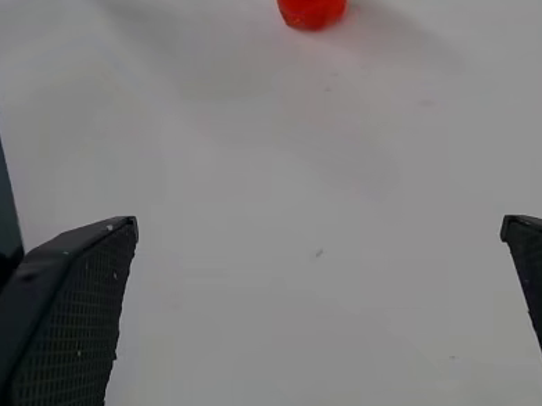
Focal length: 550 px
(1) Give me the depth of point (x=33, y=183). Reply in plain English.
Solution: The scene depth at point (x=33, y=183) is 0.389 m.
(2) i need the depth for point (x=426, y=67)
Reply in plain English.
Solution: The range from the camera to point (x=426, y=67) is 0.403 m.
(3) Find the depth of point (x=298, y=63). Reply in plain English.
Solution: Seen from the camera, point (x=298, y=63) lies at a depth of 0.425 m.
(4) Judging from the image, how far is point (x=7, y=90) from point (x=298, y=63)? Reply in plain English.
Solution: A string stretched from point (x=7, y=90) to point (x=298, y=63) would measure 0.249 m.
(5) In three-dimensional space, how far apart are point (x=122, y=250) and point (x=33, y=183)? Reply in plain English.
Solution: Between point (x=122, y=250) and point (x=33, y=183), the distance is 0.325 m.
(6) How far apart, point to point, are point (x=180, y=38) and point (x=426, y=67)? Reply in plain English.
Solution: Point (x=180, y=38) and point (x=426, y=67) are 0.206 m apart.
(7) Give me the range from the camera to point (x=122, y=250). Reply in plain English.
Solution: The distance from the camera to point (x=122, y=250) is 0.098 m.
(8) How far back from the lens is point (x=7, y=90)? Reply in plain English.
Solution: The range from the camera to point (x=7, y=90) is 0.458 m.
